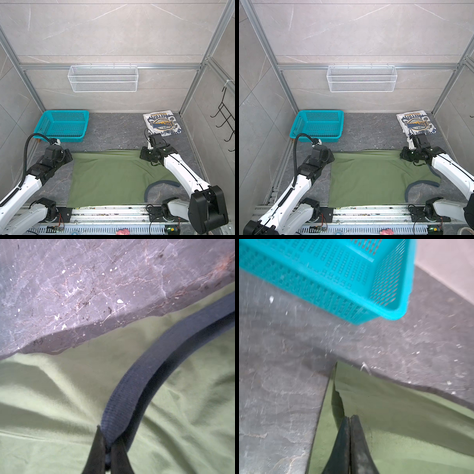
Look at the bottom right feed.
is the spot at (444, 304) more distant from the lens than the spot at (358, 325)
=> yes
What depth would a depth sensor at the camera report for the teal plastic basket located at (305, 283)? Tell me briefly.
=> The depth is 19 centimetres.
When you look at this photo, can you tell me which of the two, the spot at (405, 296) or the spot at (399, 248), is positioned farther away from the camera that took it? Tell me briefly.
=> The more distant is the spot at (399, 248).
how far away is the spot at (339, 354) from the camera in this shot
Tell me briefly.
=> Somewhere near 25 centimetres.
How much farther away does the spot at (419, 379) sit than the spot at (272, 398)? Tell me briefly.
=> It's 12 centimetres farther away.
what's the real distance the spot at (444, 304) to the teal plastic basket located at (305, 283)
Tell me briefly.
=> That's roughly 44 centimetres.
